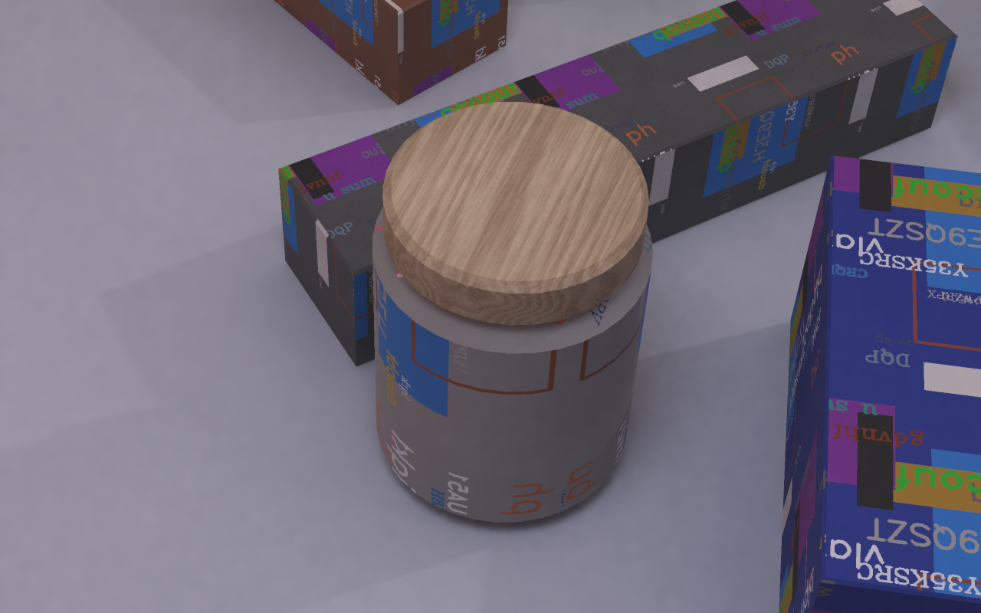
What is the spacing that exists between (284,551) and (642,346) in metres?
0.121

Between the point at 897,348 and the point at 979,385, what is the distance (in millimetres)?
21

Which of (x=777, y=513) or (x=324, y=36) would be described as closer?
(x=777, y=513)

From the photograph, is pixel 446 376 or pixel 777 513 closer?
pixel 446 376

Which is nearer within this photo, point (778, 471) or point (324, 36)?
point (778, 471)

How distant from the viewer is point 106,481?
19.23 inches

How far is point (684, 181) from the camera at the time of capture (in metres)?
0.537

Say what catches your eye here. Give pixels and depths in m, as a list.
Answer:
- jar (508, 309): 0.417 m

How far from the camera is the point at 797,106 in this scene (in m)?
0.540

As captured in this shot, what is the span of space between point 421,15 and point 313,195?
0.089m

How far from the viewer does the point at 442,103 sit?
23.17 inches

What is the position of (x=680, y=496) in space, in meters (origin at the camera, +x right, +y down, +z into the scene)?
(0.051, 0.051, 0.492)

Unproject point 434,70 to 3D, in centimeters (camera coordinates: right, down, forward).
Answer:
(-1.8, -7.6, 58.8)

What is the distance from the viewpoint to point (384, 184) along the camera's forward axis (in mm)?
433

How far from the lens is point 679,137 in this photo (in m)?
0.524

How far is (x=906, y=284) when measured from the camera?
45.2 cm

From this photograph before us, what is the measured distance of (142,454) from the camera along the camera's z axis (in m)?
0.495

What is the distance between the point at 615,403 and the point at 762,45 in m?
0.146
